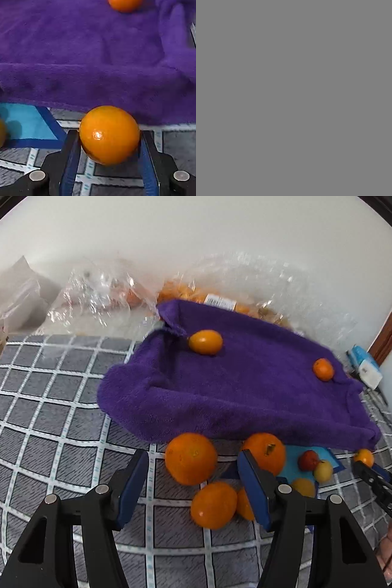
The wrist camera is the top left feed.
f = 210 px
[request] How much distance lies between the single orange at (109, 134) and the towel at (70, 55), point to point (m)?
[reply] 0.107 m
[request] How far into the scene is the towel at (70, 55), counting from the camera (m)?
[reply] 0.191 m
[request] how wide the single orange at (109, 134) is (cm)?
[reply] 3.1 cm
